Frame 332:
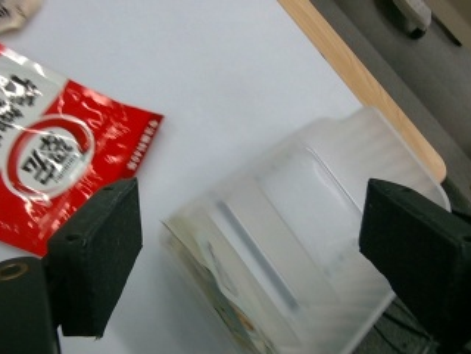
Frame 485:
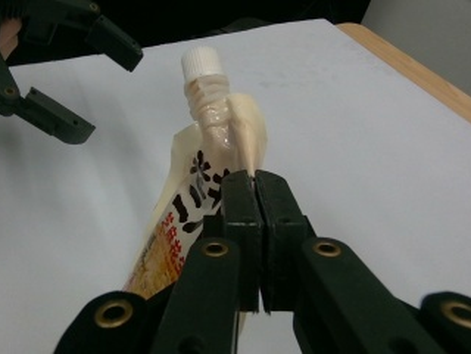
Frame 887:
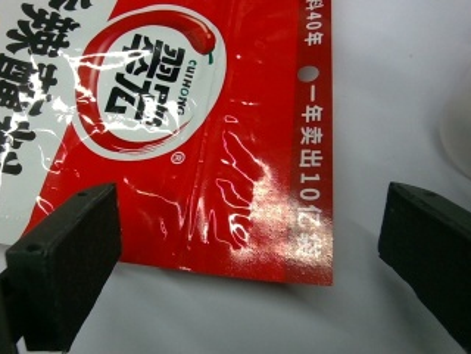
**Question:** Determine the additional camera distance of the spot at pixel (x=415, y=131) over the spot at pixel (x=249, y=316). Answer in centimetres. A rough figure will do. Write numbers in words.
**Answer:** three centimetres

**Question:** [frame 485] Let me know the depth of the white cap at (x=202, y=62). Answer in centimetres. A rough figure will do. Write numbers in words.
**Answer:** fourteen centimetres

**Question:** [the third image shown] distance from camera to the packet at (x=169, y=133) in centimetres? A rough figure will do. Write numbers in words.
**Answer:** twelve centimetres

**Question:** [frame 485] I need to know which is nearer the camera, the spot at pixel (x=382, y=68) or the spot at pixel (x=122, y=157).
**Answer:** the spot at pixel (x=122, y=157)

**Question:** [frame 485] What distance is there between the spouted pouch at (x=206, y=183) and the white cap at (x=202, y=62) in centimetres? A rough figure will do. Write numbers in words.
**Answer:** five centimetres

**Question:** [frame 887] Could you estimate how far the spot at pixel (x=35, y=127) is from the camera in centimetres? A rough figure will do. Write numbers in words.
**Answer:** twelve centimetres

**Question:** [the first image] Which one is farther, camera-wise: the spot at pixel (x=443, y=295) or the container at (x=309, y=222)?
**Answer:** the container at (x=309, y=222)

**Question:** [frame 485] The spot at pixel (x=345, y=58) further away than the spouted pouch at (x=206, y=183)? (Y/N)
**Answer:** Y

